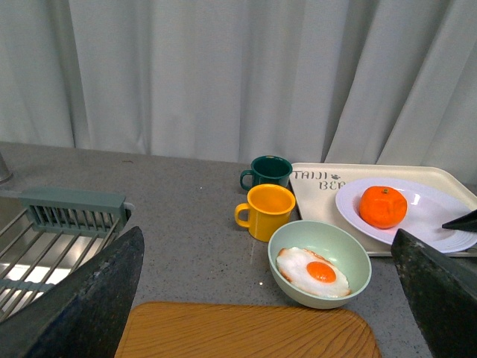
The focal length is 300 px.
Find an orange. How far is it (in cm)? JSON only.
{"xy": [383, 205], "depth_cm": 49.8}
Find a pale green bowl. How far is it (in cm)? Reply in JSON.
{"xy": [322, 238], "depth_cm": 44.5}
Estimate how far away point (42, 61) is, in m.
0.598
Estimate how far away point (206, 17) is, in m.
0.527
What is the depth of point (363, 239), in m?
0.502
